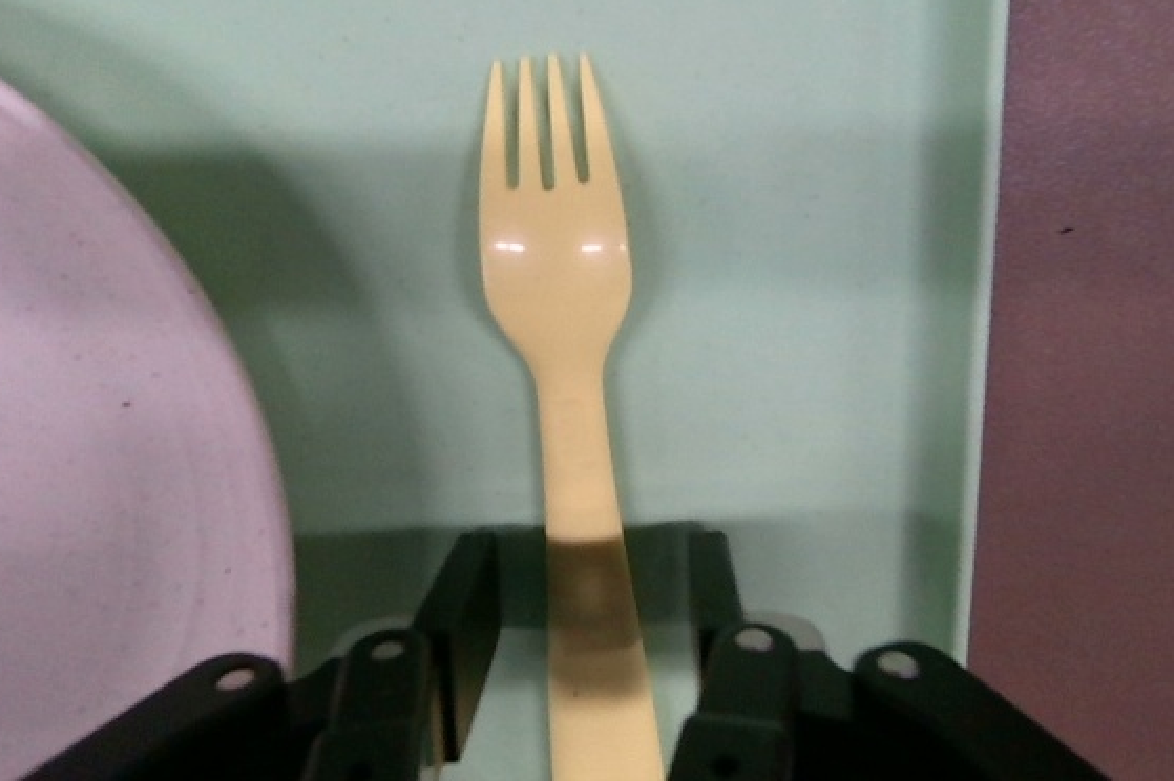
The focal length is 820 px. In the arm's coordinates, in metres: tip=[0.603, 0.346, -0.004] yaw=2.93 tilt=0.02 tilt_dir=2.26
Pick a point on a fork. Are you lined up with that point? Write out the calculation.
Fork: pixel (557, 324)
Going straight down, the gripper lands at: (592, 576)
Error right in the picture ≈ -0.005 m
Error up in the picture ≈ 0.055 m
Picture right, in the arm's axes = (cos(yaw), sin(yaw)) = (cos(2.93), sin(2.93)) = (-0.978, 0.210)
Picture up, in the arm's axes = (-sin(yaw), cos(yaw)) = (-0.210, -0.978)
Move = error right × picture right + error up × picture up = -0.005 × (-0.978, 0.210) + 0.055 × (-0.210, -0.978) = (-0.007, -0.055) m
Goal = tip + move = (0.603, 0.346) + (-0.007, -0.055) = (0.596, 0.291) m
Length of the move = √((-0.007)² + (-0.055)²) = 0.055 m
Lined up (within 0.02 m)? 0.055 ≥ 0.02, so no
